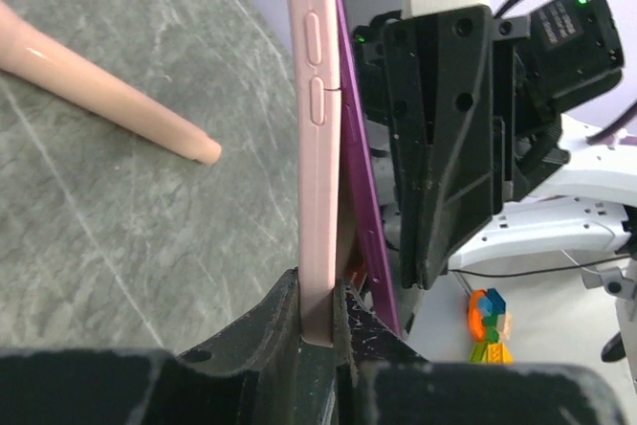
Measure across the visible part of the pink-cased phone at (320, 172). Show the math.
Real size ≈ 1.0 cm
Endpoints: (299, 173), (338, 172)
Size in pixels = √((338 - 299)² + (173 - 172)²) = 39 px
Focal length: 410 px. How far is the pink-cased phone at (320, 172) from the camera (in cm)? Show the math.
Depth = focal length · real size / size in pixels = 410 · 1.0 / 39 = 10.5 cm
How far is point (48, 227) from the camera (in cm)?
28.4
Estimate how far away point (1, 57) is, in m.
0.268
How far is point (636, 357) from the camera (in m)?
0.650
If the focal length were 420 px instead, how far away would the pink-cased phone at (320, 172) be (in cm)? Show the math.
Depth = focal length · real size / size in pixels = 420 · 1.0 / 39 = 10.8 cm
